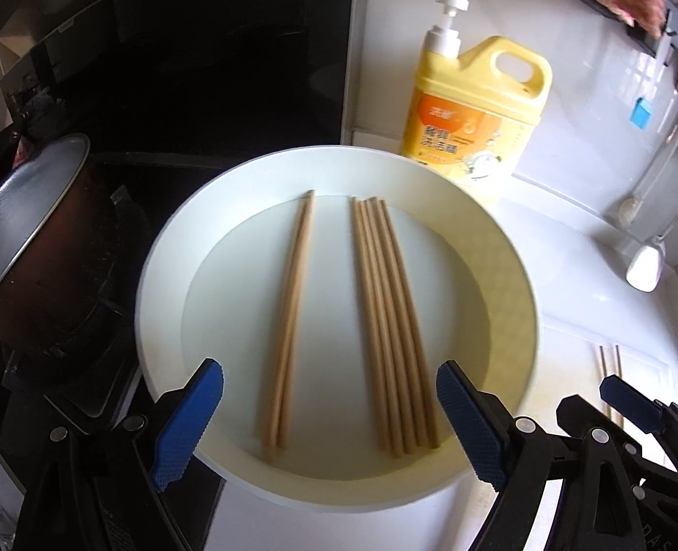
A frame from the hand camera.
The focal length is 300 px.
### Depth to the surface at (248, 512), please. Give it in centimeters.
15.8

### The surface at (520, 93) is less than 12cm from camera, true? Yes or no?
No.

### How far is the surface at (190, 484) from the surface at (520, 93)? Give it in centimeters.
44.8

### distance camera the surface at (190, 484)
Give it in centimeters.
16.3

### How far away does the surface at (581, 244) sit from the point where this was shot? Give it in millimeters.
352

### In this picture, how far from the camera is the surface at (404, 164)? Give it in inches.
10.5

